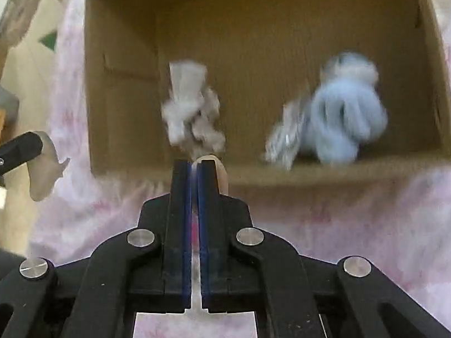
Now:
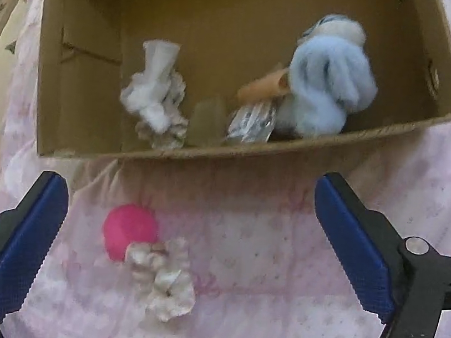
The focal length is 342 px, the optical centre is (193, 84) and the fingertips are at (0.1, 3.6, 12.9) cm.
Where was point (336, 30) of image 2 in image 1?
[351, 74]
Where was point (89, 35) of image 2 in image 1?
[128, 57]
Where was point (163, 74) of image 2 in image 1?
[196, 93]
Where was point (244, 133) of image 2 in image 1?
[273, 157]
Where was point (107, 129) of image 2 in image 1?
[151, 143]
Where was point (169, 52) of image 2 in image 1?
[199, 76]
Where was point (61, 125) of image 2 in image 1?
[110, 146]
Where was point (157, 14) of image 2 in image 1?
[190, 32]
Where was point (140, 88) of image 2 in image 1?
[178, 105]
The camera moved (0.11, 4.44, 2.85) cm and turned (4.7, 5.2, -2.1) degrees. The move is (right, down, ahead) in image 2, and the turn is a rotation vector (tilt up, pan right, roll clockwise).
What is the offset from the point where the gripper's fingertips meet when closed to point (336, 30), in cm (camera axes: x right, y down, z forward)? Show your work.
Match in image 1: (351, 74)
Lens distortion: significant, but it mostly cancels in the depth
Without the rotation = (351, 74) rotated by (-4.7, -5.2, 2.1) degrees = (315, 107)
Disparity in y = 107 − 30 = 77 px
Pixels from centre = 107 − 84 = 23 px
Depth = (focal length × move down − pixels from centre × move ahead) ÷ disparity = (342 × 4.44 − 23 × 2.85) ÷ 77 = (1518.48 − 65.55) ÷ 77 = 1452.93 ÷ 77 = 18.9 cm
Right of the camera ≈ 8.4 cm
Down from the camera ≈ -3.2 cm
From the fingertips = (right, down, depth) − fingertips = (8.4, -3.2, 18.9) − (0.1, 3.6, 12.9) = (8.3, -6.8, 6.0) cm
Would closing now pinch that exact spot? no
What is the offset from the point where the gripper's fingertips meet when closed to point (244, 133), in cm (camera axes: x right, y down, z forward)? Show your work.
Match in image 1: (273, 157)
Lens distortion: small
Without the rotation = (273, 157) rotated by (-4.7, -5.2, 2.1) degrees = (239, 188)
Disparity in y = 188 − 133 = 55 px
Pixels from centre = 188 − 84 = 104 px
Depth = (focal length × move down − pixels from centre × move ahead) ÷ disparity = (342 × 4.44 − 104 × 2.85) ÷ 55 = (1518.48 − 296.4) ÷ 55 = 1222.08 ÷ 55 = 22.2 cm
Right of the camera = (x − centre x) × depth ÷ focal length = (244 − 193) × 22.2 ÷ 342 = 3.3 cm
Down from the camera = (y − centre y) × depth ÷ focal length = (133 − 84) × 22.2 ÷ 342 = 3.2 cm
From the fingertips = (right, down, depth) − fingertips = (3.3, 3.2, 22.2) − (0.1, 3.6, 12.9) = (3.2, -0.4, 9.3) cm
Would closing now pinch that exact spot? no
